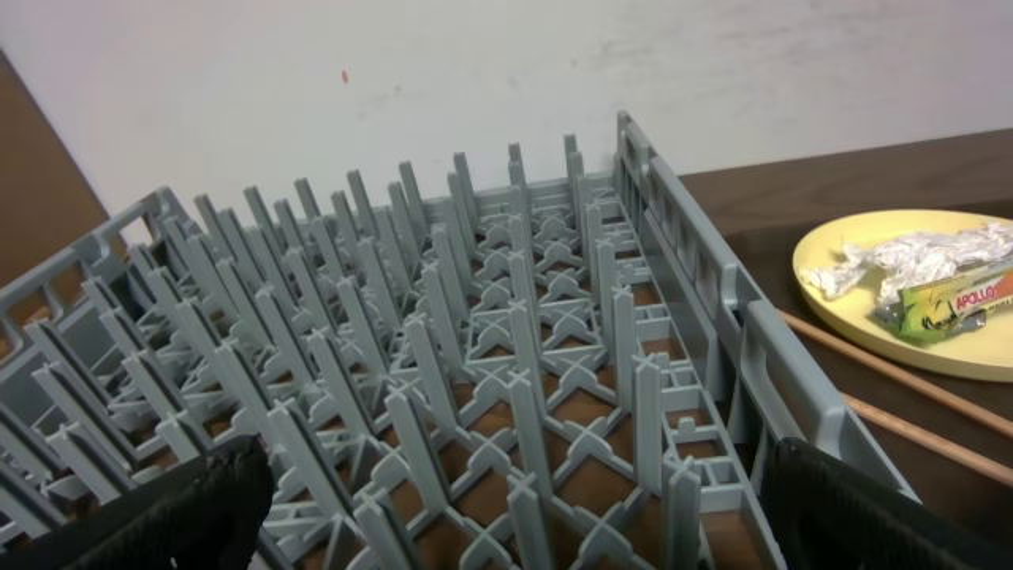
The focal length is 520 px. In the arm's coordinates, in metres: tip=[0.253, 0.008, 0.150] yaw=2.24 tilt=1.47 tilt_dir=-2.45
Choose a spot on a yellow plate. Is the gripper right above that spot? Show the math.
Yellow plate: pixel (972, 355)
Spot straight below the gripper: below the picture
Error right in the picture ≈ 0.245 m
Error up in the picture ≈ 0.167 m
Picture right, in the arm's axes = (cos(yaw), sin(yaw)) = (cos(2.24), sin(2.24)) = (-0.620, 0.784)
Picture up, in the arm's axes = (-sin(yaw), cos(yaw)) = (-0.784, -0.620)
Move = error right * picture right + error up * picture up = 0.245 * (-0.620, 0.784) + 0.167 * (-0.784, -0.620) = (-0.283, 0.089) m
Target = tip + move = (0.253, 0.008) + (-0.283, 0.089) = (-0.030, 0.097) m
Distance to move = sqrt((-0.283)^2 + 0.089^2) = 0.297 m
Lined up (within 0.02 m)? 0.297 >= 0.02, so no
